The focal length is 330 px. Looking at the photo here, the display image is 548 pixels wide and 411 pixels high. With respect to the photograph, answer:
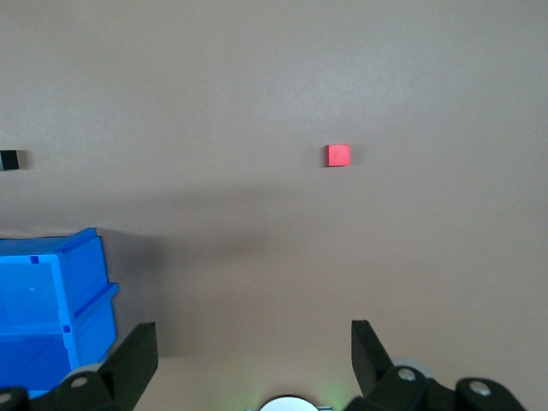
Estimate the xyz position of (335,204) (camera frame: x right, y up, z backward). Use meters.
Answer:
(0.108, 0.005, -0.605)

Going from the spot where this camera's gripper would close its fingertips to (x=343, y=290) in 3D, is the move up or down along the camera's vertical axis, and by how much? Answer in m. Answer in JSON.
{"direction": "down", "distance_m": 0.102}

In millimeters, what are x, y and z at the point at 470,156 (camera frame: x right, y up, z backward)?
(340, 89, -575)

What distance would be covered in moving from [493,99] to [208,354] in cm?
71.4

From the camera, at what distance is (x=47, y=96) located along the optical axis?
587 millimetres

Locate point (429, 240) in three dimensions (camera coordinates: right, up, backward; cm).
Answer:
(28.3, -6.2, -61.0)

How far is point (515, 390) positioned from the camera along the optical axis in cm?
66.8

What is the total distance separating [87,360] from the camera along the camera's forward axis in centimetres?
55.9

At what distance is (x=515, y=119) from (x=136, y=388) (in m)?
0.668

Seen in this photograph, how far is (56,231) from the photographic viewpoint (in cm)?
64.0

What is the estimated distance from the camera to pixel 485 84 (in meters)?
0.549

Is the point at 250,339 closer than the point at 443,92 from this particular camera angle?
No

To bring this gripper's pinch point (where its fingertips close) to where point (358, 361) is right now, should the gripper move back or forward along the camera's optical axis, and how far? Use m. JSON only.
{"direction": "back", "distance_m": 0.025}

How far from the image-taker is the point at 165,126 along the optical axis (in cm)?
58.9

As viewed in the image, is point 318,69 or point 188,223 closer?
point 318,69

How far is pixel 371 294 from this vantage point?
63.8 cm

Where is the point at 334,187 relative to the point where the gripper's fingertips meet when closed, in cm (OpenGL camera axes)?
(11.6, 9.5, -43.4)

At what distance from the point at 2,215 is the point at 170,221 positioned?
33.4cm

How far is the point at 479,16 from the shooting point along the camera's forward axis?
1.731 feet

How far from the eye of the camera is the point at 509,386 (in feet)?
2.186

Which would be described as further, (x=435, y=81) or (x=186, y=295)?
(x=186, y=295)

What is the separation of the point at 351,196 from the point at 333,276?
0.157 meters

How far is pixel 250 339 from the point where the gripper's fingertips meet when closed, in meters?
0.551

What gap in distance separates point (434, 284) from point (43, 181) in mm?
768

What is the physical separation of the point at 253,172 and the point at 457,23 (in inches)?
16.31
